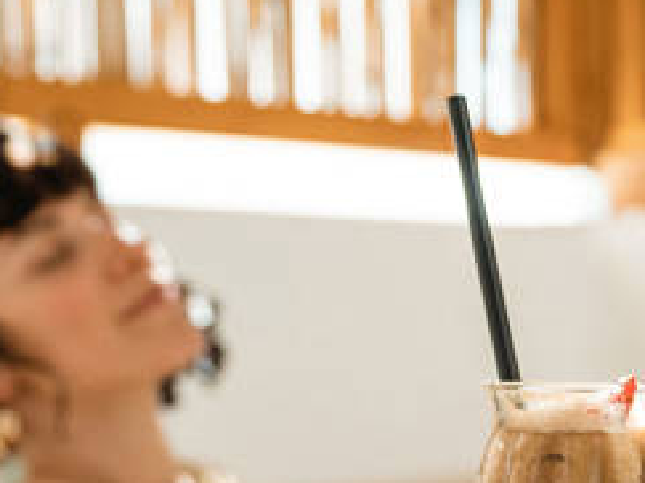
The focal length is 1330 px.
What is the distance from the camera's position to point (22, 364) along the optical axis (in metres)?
1.40

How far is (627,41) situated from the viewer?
11.3ft

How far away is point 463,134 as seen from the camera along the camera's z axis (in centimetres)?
75

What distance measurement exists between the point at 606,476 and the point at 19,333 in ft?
2.90

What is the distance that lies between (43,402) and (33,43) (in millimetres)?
1498

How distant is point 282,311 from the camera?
2590 mm

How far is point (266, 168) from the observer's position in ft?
10.8

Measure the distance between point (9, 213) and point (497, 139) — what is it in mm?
2133

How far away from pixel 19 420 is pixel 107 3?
5.14ft

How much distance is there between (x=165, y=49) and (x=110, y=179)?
322mm

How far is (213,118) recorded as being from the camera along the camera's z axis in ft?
9.59

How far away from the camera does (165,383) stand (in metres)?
1.58

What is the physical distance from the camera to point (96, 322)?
1.36 meters

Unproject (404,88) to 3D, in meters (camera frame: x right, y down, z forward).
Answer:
(0.20, -0.37, 3.24)

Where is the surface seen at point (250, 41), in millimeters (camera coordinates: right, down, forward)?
(-149, -437, 3020)

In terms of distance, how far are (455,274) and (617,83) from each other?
967 mm

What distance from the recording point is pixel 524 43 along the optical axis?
11.4 feet

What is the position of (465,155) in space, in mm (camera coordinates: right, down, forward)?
(81, -49, 750)

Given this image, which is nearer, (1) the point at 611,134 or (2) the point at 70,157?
(2) the point at 70,157
